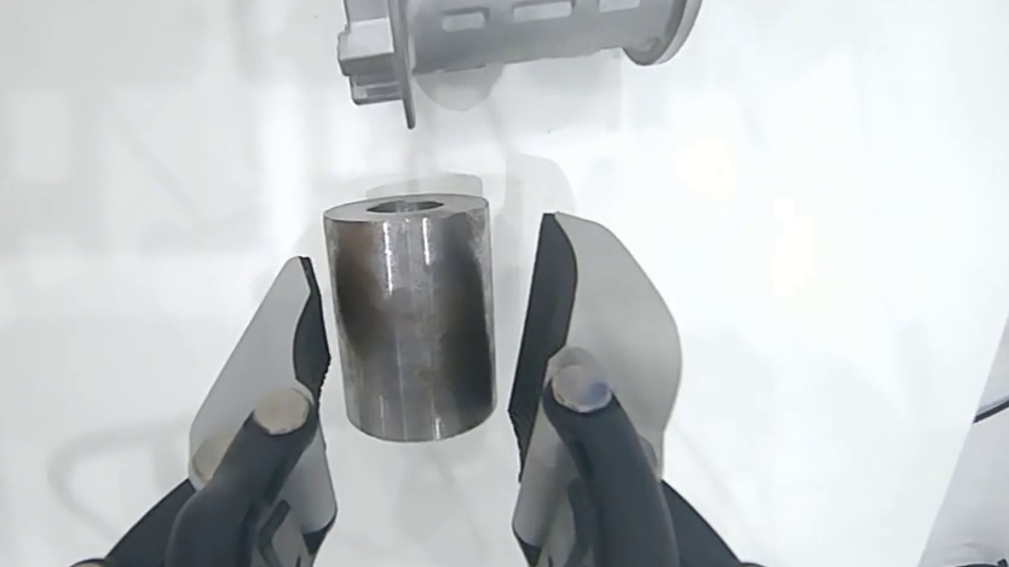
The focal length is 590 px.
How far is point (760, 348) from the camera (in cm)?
15.9
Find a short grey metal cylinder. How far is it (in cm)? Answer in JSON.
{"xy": [408, 261], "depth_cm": 10.7}
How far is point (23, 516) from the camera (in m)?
0.19
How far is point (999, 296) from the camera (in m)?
0.15
